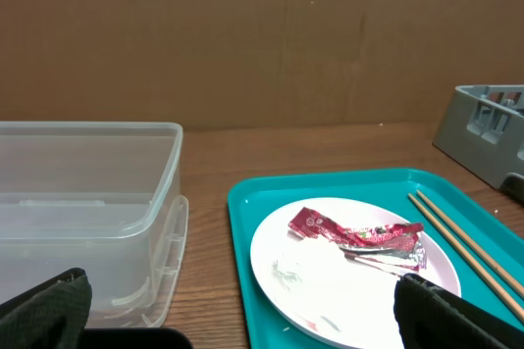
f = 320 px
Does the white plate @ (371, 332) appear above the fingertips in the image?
no

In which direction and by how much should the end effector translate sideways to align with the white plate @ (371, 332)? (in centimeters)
10.1 to the right

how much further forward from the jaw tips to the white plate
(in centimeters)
9.9

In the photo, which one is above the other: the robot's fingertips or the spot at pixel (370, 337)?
the robot's fingertips

